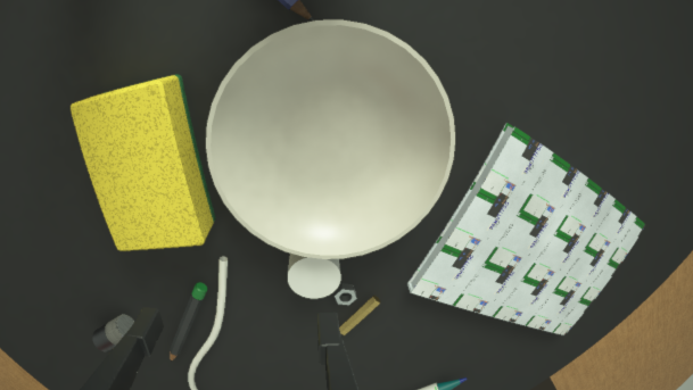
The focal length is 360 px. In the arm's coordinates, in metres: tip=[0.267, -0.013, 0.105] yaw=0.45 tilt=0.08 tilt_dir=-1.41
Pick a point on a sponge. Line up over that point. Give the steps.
Sponge: at (146, 165)
Going straight down, the gripper lands at: (268, 196)
Error right in the image ≈ -0.073 m
Error up in the image ≈ 0.032 m
Image right, in the arm's axes = (cos(yaw), sin(yaw)) = (cos(0.45), sin(0.45)) = (0.900, 0.435)
Image up, in the arm's axes = (-sin(yaw), cos(yaw)) = (-0.435, 0.900)
Move = error right * image right + error up * image up = -0.073 * (0.900, 0.435) + 0.032 * (-0.435, 0.900) = (-0.080, -0.003) m
Goal = tip + move = (0.267, -0.013) + (-0.080, -0.003) = (0.187, -0.016) m
Distance to move = sqrt((-0.080)^2 + (-0.003)^2) = 0.080 m
Lined up before moving (within 0.02 m)? 0.080 >= 0.02, so no
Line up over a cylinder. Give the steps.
Cylinder: at (313, 275)
Going straight down, the gripper lands at: (268, 196)
Error right in the image ≈ 0.029 m
Error up in the image ≈ -0.059 m
Image right, in the arm's axes = (cos(yaw), sin(yaw)) = (cos(0.45), sin(0.45)) = (0.900, 0.435)
Image up, in the arm's axes = (-sin(yaw), cos(yaw)) = (-0.435, 0.900)
Move = error right * image right + error up * image up = 0.029 * (0.900, 0.435) + (-0.059) * (-0.435, 0.900) = (0.052, -0.040) m
Goal = tip + move = (0.267, -0.013) + (0.052, -0.040) = (0.319, -0.053) m
Distance to move = sqrt(0.052^2 + (-0.040)^2) = 0.066 m
Lined up before moving (within 0.02 m)? 0.066 >= 0.02, so no
